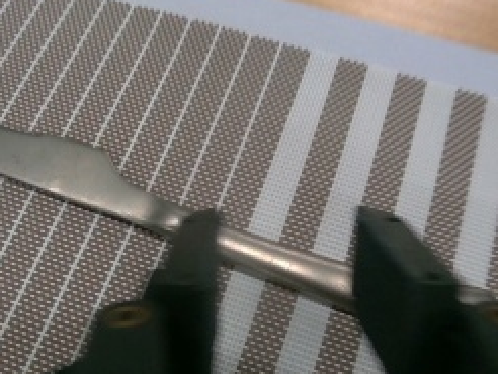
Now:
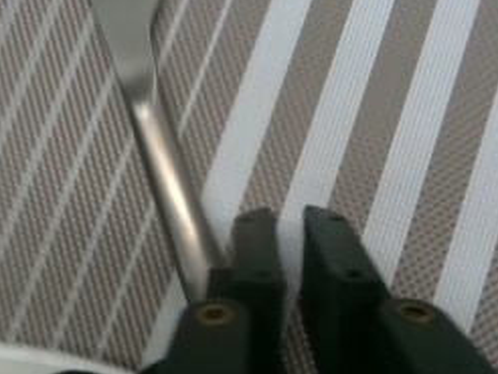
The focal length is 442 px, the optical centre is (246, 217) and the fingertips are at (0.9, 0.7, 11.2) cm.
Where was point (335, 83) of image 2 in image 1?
[343, 177]
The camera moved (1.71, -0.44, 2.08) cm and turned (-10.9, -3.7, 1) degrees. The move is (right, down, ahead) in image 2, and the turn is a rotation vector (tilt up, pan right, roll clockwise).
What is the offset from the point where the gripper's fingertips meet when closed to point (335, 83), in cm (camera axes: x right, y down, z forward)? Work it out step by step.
Match in image 1: (343, 177)
Lens distortion: small
Without the rotation = (343, 177) rotated by (10.9, 3.7, -1) degrees = (376, 86)
Disparity in x = 376 - 335 = 41 px
Pixels from centre = 376 - 246 = 130 px
Depth = (focal length · move right - pixels from centre · move ahead) / disparity = (442 · 1.71 - 130 · 2.08) / 41 = (755.82 - 270.4) / 41 = 485.42 / 41 = 11.8 cm
Right of the camera = (x - centre x) · depth / focal length = (335 - 246) · 11.8 / 442 = 2.4 cm
Down from the camera = (y - centre y) · depth / focal length = (83 - 217) · 11.8 / 442 = -3.6 cm
Offset = (right, down, depth) - fingertips = (2.4, -3.6, 11.8) - (0.9, 0.7, 11.2) = (1.5, -4.3, 0.6) cm
Between the fingers? no
